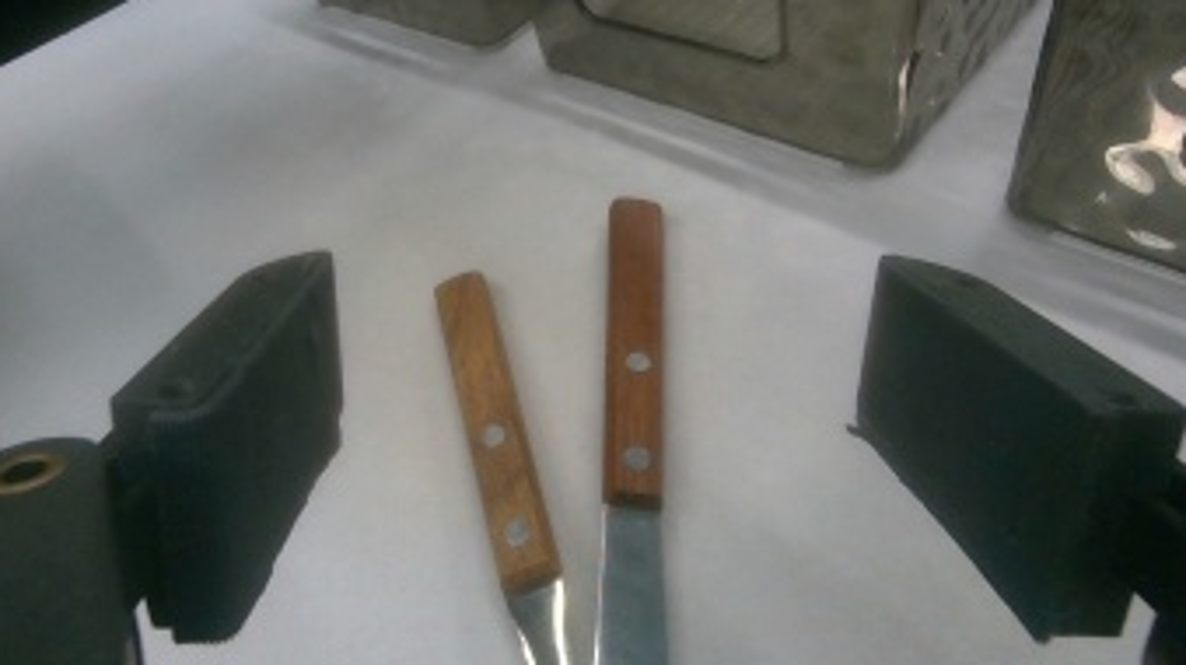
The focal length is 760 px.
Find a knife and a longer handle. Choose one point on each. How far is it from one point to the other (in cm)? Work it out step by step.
Knife: pixel (530, 568), depth ≈ 16.0 cm
Longer handle: pixel (638, 225), depth ≈ 22.6 cm
Offset in the image plane ≈ 8.1 cm
Depth offset = 22.6 − 16.0 = 6.6 cm
Straight-line distance = √(offset in the image plane² + depth offset²) = √(8.1² + 6.6²) = 10.4 cm
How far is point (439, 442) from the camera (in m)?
0.203
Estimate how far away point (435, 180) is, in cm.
28.4
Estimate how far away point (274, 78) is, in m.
0.372
